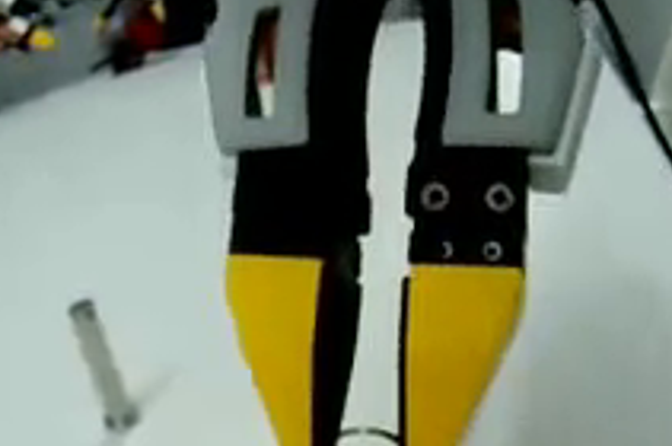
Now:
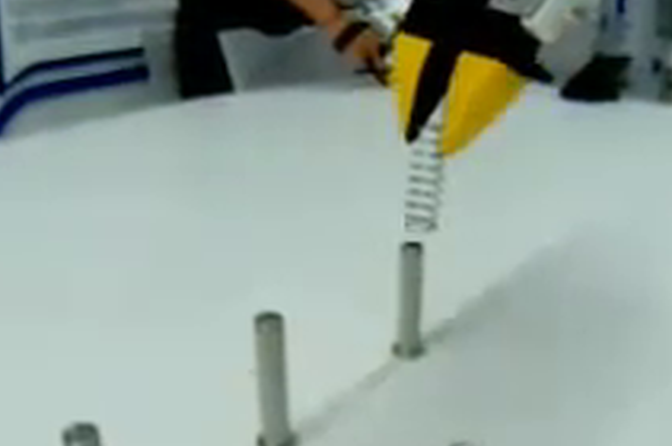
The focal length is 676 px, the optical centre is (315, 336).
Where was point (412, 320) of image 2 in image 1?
[111, 388]
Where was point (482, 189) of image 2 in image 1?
[208, 174]
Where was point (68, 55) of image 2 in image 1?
out of view
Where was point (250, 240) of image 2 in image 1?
out of view
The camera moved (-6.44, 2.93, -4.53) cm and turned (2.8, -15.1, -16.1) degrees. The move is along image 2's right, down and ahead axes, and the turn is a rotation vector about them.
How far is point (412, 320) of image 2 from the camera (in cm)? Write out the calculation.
Match in image 1: (111, 388)
Lens distortion: too large to triangulate
Estimated depth ≈ 33.0 cm
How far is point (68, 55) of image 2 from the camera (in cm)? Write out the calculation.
Match in image 1: out of view, so can't triangulate
Estimated depth ≈ 219.6 cm
